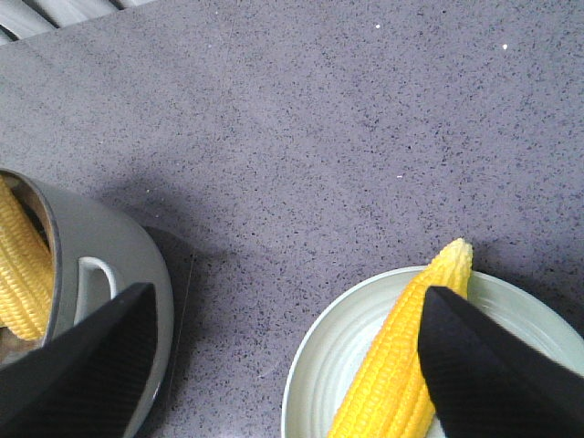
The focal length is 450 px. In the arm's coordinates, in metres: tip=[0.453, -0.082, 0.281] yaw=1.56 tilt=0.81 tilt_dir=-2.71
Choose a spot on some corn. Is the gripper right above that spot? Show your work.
Corn: pixel (386, 403)
Where the gripper would land: (405, 348)
Offset right in the picture ≈ -0.014 m
Offset up in the picture ≈ -0.030 m
Picture right, in the arm's axes = (cos(yaw), sin(yaw)) = (cos(1.56), sin(1.56)) = (0.011, 1.000)
Picture up, in the arm's axes = (-sin(yaw), cos(yaw)) = (-1.000, 0.011)
Move = offset right · picture right + offset up · picture up = -0.014 · (0.011, 1.000) + (-0.030) · (-1.000, 0.011) = (0.030, -0.014) m
Target = tip + move = (0.453, -0.082) + (0.030, -0.014) = (0.483, -0.096) m
Length of the move = √(0.030² + (-0.014)²) = 0.033 m
Lined up (within 0.02 m)? 0.033 ≥ 0.02, so no
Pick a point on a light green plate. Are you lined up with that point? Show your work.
Light green plate: pixel (333, 349)
Where the gripper would land: (405, 348)
Offset right in the picture ≈ -0.057 m
Offset up in the picture ≈ 0.001 m
Picture right, in the arm's axes = (cos(yaw), sin(yaw)) = (cos(1.56), sin(1.56)) = (0.011, 1.000)
Picture up, in the arm's axes = (-sin(yaw), cos(yaw)) = (-1.000, 0.011)
Move = offset right · picture right + offset up · picture up = -0.057 · (0.011, 1.000) + 0.001 · (-1.000, 0.011) = (-0.002, -0.057) m
Target = tip + move = (0.453, -0.082) + (-0.002, -0.057) = (0.451, -0.139) m
Length of the move = √((-0.002)² + (-0.057)²) = 0.057 m
Lined up (within 0.02 m)? 0.057 ≥ 0.02, so no
